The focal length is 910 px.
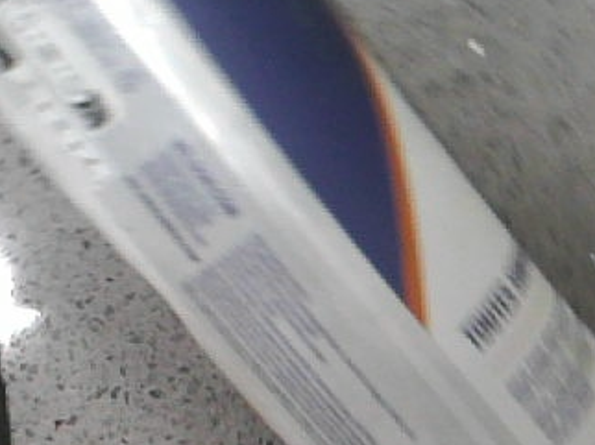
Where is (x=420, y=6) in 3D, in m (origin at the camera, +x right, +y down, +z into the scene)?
(0.036, -0.062, 0.259)

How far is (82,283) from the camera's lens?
24.8cm

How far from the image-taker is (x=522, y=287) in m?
0.199

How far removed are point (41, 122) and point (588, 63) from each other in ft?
0.540

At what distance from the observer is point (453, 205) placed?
0.195 metres

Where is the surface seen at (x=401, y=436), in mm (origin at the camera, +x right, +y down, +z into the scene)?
(22, 44, 194)

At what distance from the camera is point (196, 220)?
18.3 centimetres

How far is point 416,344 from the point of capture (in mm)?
189

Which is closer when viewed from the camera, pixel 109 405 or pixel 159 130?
pixel 159 130

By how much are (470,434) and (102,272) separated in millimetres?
109

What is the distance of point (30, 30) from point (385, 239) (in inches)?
3.21

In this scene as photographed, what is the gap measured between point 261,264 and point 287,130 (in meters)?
0.028

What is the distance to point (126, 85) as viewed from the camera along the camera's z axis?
0.576 feet

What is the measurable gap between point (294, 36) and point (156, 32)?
28mm

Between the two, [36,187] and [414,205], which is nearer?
[414,205]

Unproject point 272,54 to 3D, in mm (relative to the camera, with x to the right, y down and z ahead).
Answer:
(-5, -33, 178)

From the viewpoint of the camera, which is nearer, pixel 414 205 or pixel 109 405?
pixel 414 205

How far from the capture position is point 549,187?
0.269 m

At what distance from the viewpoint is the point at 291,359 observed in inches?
7.55

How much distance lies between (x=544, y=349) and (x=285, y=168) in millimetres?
69

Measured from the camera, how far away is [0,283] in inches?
9.63
